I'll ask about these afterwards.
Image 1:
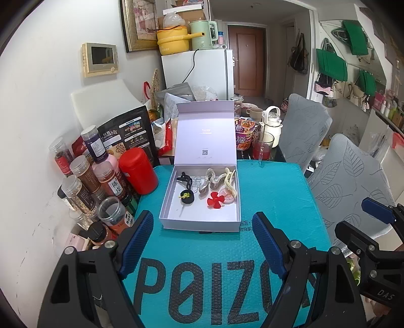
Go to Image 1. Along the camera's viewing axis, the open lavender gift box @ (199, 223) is 15.4 inches out.
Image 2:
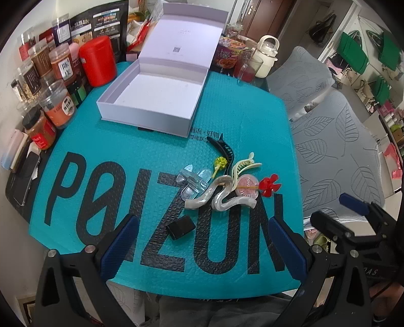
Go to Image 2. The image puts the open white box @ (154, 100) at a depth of 14.4 inches.
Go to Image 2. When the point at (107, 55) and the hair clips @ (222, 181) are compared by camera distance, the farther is the point at (107, 55).
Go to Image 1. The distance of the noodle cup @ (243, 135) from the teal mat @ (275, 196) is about 11.4 inches.
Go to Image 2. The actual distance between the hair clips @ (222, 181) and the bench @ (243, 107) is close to 10.2 inches.
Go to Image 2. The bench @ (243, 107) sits 16.4 inches from the camera.
